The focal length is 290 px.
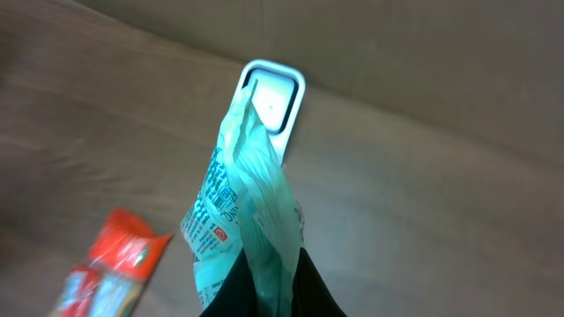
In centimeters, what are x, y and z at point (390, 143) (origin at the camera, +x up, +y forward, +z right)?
(2.1, 43.8, 17.1)

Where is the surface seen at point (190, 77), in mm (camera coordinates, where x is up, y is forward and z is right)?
(137, 485, -151)

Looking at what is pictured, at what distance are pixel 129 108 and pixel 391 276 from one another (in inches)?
18.29

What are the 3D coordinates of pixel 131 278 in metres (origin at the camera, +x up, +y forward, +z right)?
(-0.147, 0.343, -0.179)

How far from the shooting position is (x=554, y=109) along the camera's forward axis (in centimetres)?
33.8

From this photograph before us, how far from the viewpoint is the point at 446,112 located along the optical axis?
412mm

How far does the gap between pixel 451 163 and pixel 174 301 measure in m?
0.43

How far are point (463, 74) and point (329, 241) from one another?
270 millimetres

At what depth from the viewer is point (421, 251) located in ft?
1.25

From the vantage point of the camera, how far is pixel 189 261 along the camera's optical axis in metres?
0.38

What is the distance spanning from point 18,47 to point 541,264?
0.89 metres

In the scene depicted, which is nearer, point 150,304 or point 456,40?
point 456,40

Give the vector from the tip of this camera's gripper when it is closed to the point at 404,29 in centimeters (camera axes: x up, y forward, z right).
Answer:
(18.2, 23.1, 14.3)

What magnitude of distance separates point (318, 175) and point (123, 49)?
0.41 meters

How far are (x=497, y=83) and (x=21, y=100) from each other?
701 mm

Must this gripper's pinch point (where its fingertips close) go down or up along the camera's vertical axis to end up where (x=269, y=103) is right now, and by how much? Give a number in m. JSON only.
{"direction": "up", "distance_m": 0.106}

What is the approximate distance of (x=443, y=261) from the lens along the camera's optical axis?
14.80 inches

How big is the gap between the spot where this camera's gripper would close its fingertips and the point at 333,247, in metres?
0.31

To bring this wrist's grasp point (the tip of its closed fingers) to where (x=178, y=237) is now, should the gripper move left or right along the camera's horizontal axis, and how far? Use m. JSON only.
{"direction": "left", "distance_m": 0.138}

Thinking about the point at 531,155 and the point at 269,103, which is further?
the point at 531,155

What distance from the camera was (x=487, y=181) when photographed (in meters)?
0.41

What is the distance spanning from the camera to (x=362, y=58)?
15.25 inches

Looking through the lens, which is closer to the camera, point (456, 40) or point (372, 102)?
point (456, 40)

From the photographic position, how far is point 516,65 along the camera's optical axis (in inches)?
12.17

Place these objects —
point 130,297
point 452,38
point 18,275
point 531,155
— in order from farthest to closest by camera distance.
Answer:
point 531,155
point 18,275
point 130,297
point 452,38

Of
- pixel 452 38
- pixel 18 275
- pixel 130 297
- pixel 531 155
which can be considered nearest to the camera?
pixel 452 38

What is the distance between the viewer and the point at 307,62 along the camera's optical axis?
43.8cm
